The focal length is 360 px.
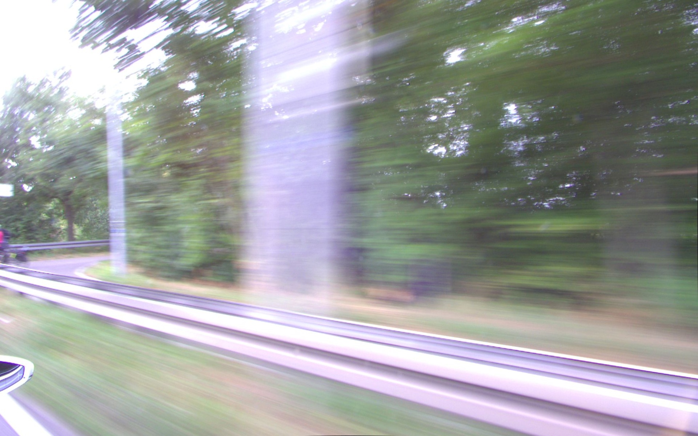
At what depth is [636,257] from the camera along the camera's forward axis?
234 inches

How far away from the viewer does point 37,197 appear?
21.0 meters

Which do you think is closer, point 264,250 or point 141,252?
point 264,250

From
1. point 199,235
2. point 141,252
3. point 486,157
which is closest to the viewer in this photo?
point 486,157

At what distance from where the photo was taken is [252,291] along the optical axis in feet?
25.0

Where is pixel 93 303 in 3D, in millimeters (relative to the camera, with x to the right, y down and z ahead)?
(-3249, 960, 4527)

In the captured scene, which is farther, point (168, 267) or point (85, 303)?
point (168, 267)

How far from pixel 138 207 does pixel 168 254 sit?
2.80 meters

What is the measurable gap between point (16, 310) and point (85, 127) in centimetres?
926

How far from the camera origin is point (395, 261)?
21.6 feet

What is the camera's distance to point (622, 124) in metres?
5.89

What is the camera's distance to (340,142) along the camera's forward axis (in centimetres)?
928

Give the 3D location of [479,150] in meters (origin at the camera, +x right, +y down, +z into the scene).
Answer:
(3.36, -1.84, 9.21)

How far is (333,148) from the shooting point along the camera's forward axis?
9534mm

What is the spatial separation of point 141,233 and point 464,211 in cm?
1031

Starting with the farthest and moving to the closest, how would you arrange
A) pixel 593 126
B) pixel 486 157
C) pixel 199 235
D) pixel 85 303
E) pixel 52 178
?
pixel 52 178, pixel 199 235, pixel 486 157, pixel 593 126, pixel 85 303

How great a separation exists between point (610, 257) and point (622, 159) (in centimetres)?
222

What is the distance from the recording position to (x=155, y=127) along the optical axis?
302 inches

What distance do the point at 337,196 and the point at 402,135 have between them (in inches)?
602

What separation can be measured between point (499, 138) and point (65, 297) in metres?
9.50

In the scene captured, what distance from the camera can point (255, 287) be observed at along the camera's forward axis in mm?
7655

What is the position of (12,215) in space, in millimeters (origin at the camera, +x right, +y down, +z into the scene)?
(-17407, -473, 18460)

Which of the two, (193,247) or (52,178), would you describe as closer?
(193,247)
